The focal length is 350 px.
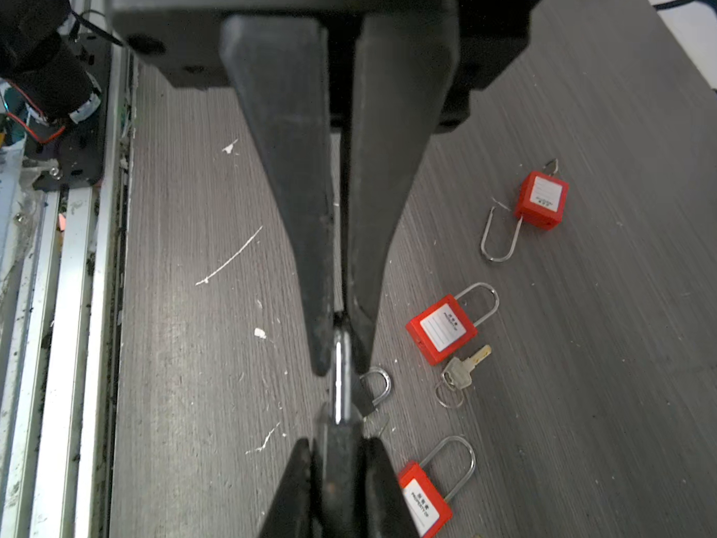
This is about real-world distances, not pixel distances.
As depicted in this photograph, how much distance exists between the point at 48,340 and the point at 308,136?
34.0 centimetres

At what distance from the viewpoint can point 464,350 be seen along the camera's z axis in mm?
316

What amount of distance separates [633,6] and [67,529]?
0.842 meters

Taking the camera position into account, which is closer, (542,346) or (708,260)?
(542,346)

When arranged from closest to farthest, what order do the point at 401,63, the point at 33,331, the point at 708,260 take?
the point at 401,63 → the point at 33,331 → the point at 708,260

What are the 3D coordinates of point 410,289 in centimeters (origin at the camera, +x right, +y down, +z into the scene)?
(4.7, 1.8, 33.0)

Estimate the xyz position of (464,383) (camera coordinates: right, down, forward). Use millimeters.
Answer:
(88, 90, 304)

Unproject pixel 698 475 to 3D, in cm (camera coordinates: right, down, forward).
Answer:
(27.1, 15.4, 30.2)

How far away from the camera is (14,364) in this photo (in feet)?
0.877

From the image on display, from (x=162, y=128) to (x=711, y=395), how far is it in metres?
0.576

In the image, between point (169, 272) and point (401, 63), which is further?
point (169, 272)

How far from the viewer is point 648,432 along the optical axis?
1.013 feet

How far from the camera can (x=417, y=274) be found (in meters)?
0.335

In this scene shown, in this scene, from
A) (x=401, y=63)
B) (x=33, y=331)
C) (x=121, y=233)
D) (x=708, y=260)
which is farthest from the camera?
(x=708, y=260)

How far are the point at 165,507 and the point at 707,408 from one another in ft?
1.472

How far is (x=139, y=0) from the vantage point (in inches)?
2.42

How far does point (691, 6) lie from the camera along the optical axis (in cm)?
48.8

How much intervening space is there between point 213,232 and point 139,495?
205 mm

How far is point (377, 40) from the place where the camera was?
67 millimetres

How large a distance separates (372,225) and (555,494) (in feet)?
1.002

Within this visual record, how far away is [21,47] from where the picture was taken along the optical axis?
0.254 metres

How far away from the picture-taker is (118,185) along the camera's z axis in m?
0.338
